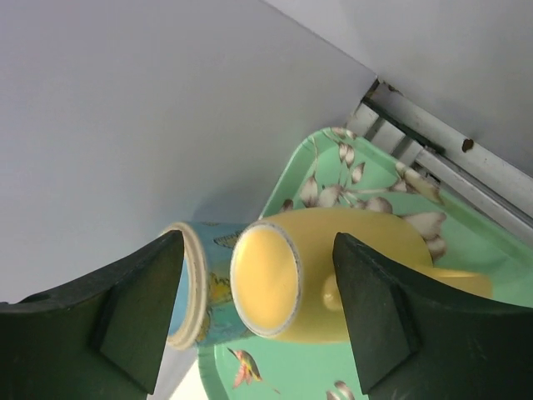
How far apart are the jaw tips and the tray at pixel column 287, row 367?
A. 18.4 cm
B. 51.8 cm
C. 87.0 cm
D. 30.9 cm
A
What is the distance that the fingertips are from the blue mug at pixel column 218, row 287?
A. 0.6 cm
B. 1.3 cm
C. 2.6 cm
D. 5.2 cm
D
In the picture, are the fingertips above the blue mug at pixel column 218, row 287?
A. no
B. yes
B
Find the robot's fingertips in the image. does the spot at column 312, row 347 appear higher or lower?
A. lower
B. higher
A
